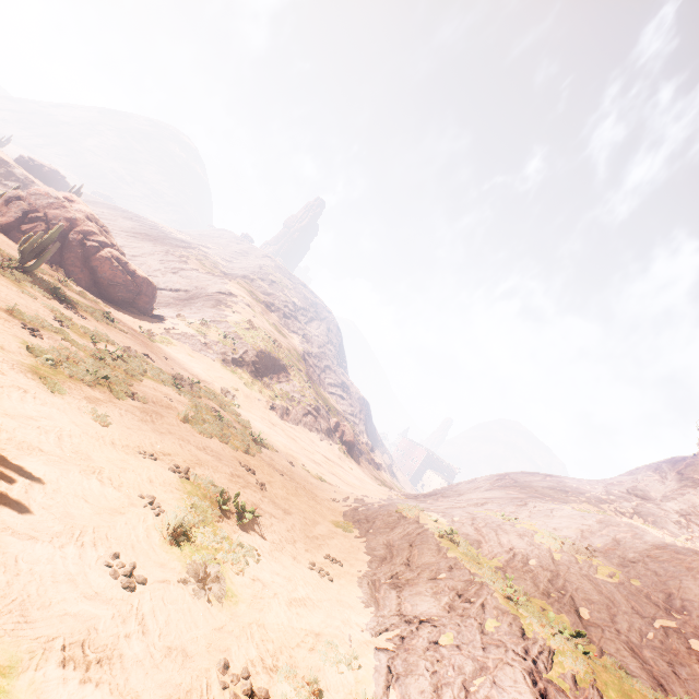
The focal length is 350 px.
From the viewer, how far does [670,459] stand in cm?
3506

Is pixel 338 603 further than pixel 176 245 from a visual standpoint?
No

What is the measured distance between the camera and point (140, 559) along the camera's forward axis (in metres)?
5.62

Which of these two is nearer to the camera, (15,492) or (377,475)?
(15,492)

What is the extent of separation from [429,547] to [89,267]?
2824 centimetres

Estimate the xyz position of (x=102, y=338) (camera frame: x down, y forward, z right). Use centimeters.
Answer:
(-52, 1581, -1119)

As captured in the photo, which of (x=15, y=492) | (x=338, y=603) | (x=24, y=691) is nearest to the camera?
(x=24, y=691)

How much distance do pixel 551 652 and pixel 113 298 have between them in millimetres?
30885

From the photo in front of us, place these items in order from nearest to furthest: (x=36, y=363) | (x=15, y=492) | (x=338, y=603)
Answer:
(x=15, y=492)
(x=338, y=603)
(x=36, y=363)

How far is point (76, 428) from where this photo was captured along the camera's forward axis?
309 inches

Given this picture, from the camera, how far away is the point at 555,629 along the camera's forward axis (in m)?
8.03

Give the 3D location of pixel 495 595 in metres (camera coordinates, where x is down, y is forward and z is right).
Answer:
(6.42, 9.11, 3.80)

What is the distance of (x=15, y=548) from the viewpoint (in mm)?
4375

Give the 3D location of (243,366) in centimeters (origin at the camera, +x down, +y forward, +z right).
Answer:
(162, 3347, -1020)

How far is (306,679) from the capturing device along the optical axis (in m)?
5.62

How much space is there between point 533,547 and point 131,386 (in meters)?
16.7

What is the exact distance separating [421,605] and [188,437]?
888 cm

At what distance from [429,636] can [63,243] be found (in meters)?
30.8

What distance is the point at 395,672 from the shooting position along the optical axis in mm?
6598

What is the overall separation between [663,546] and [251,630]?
17126mm

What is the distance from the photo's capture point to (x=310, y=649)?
21.1 ft

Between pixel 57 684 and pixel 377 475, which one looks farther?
pixel 377 475

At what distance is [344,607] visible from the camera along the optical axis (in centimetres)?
841
